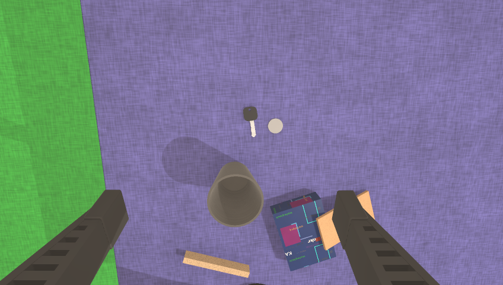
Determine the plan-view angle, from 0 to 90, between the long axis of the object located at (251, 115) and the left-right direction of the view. Around 82°
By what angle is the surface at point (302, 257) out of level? Around 0°
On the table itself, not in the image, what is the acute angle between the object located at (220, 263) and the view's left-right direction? Around 18°
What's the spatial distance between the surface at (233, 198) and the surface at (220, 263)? Around 13 cm
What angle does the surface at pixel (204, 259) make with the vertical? Around 1°
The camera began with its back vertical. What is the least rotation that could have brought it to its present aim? Around 77°
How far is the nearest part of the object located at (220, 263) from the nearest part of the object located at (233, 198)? Around 13 cm
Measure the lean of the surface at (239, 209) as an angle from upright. Around 7°
